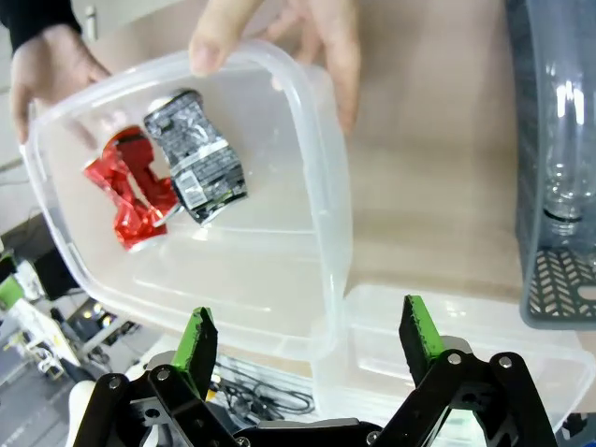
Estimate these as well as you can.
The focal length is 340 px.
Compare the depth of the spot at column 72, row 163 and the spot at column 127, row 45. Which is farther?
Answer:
I think the spot at column 127, row 45.
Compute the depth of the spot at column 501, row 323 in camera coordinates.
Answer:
The spot at column 501, row 323 sits about 35.6 centimetres away.
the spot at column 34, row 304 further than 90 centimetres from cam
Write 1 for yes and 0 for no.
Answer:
1
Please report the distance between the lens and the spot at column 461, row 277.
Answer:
The depth is 35.6 centimetres.
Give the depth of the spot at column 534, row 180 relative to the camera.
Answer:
Approximately 19.2 centimetres.
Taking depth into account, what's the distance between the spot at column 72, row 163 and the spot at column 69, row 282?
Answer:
Close to 163.8 centimetres.
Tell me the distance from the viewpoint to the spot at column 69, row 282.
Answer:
About 154.3 centimetres from the camera.
